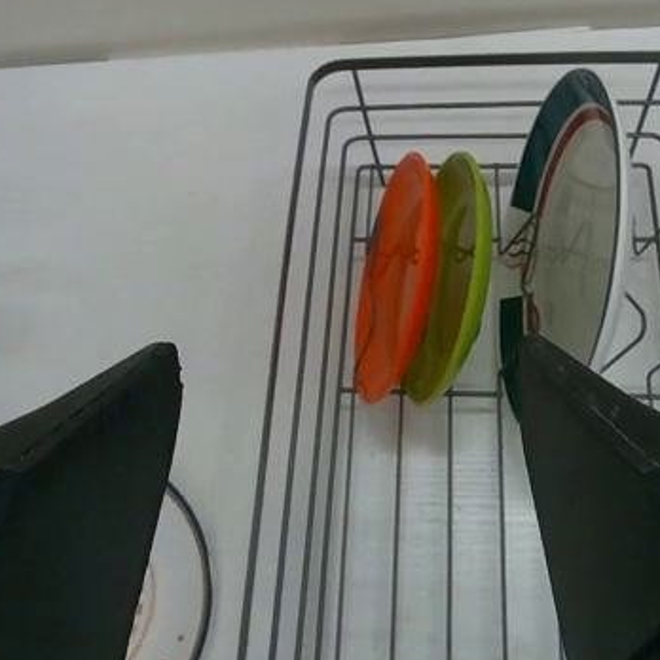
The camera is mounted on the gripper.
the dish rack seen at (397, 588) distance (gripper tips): 0.335 m.
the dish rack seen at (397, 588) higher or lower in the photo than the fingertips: Lower.
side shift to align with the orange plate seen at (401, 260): Right 0.021 m.
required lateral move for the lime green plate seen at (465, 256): Right.
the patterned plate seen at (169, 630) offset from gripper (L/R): Left 0.113 m.
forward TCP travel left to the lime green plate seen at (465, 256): 0.164 m.
